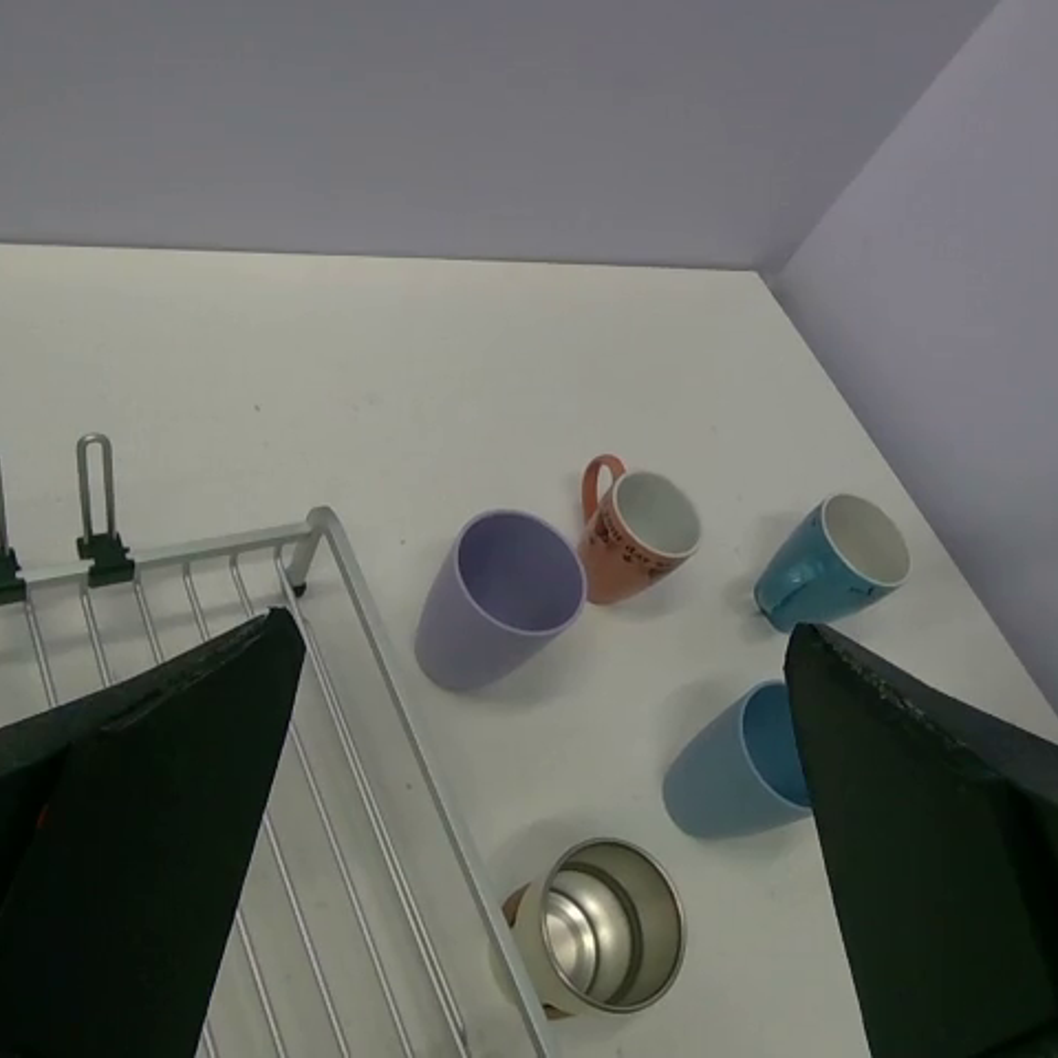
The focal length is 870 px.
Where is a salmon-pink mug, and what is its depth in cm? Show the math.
Position in the image: (662, 519)
Endpoints: (635, 594), (643, 473)
Size in the image = √((643 - 635)² + (594 - 473)²) = 121 px
Real size ≈ 8.2 cm
Distance = focal length × real size / size in the image = 870 × 8.2 / 121 = 59.0 cm
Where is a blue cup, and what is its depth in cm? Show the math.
Position in the image: (845, 560)
Endpoints: (777, 627), (887, 518)
Size in the image = √((887 - 777)² + (627 - 518)²) = 155 px
Real size ≈ 11.7 cm
Distance = focal length × real size / size in the image = 870 × 11.7 / 155 = 65.7 cm
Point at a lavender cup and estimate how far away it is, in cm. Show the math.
Position in the image: (512, 583)
Endpoints: (423, 670), (558, 534)
Size in the image = √((558 - 423)² + (670 - 534)²) = 192 px
Real size ≈ 11.6 cm
Distance = focal length × real size / size in the image = 870 × 11.6 / 192 = 52.6 cm
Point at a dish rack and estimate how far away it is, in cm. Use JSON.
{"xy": [369, 946], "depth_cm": 42.8}
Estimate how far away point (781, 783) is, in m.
0.530
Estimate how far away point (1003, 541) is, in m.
0.853
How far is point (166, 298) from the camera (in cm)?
58.9
